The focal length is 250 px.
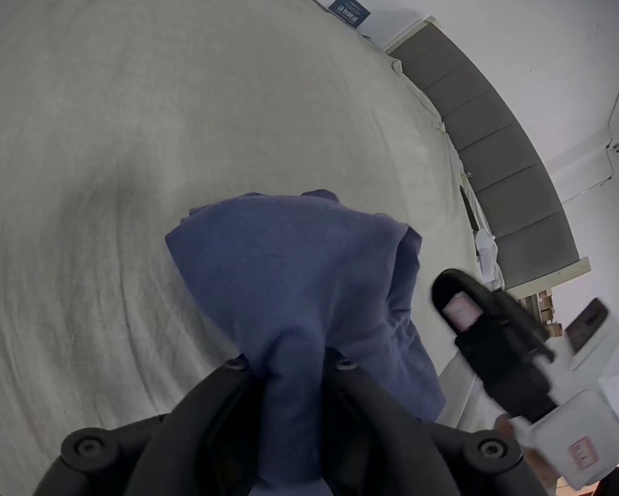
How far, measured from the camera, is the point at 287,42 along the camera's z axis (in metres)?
0.292

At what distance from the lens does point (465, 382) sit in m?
0.362

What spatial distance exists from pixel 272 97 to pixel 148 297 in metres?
0.213

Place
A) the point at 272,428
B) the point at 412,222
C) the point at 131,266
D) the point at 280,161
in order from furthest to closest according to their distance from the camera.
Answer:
the point at 412,222 → the point at 280,161 → the point at 131,266 → the point at 272,428

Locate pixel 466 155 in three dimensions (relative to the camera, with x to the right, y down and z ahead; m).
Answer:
(0.547, -0.314, 0.728)

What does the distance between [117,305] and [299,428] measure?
0.311 feet

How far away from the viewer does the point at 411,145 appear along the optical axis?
47.4 centimetres

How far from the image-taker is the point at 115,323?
89 millimetres

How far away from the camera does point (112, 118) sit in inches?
4.25

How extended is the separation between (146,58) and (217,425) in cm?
23.7

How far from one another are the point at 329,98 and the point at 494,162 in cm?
68.8

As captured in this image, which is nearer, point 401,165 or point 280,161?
point 280,161

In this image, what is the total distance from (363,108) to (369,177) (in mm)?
163

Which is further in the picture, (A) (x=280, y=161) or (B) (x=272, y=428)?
(A) (x=280, y=161)

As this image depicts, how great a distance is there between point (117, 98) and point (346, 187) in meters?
0.218

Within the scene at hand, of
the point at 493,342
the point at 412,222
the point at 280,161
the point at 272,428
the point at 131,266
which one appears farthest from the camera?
the point at 412,222

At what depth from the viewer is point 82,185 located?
0.091m

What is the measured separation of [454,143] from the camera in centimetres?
75.8

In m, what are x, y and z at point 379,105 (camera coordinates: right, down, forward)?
(0.141, -0.278, 0.433)

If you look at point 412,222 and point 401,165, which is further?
point 401,165

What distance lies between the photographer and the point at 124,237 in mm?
102

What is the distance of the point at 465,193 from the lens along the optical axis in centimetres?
69.0

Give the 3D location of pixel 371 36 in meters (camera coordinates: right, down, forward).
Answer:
(0.319, -1.007, 0.908)
